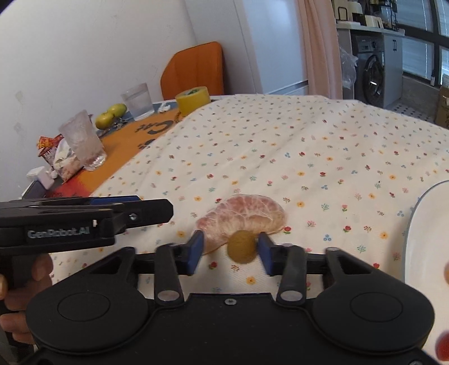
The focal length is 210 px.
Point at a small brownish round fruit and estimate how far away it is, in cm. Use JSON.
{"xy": [242, 247], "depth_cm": 16.0}
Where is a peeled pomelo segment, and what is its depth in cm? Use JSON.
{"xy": [244, 218], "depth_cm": 18.6}
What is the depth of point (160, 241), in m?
0.204
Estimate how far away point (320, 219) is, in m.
0.180
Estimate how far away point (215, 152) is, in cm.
30.7
